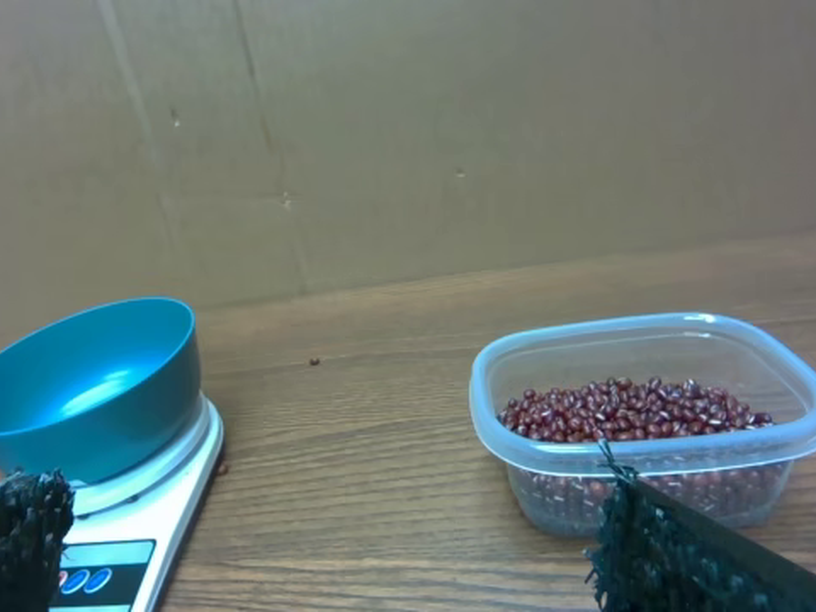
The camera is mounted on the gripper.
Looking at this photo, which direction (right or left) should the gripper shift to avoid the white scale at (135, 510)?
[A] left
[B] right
[B] right
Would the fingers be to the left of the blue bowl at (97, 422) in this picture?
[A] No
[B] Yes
[A] No
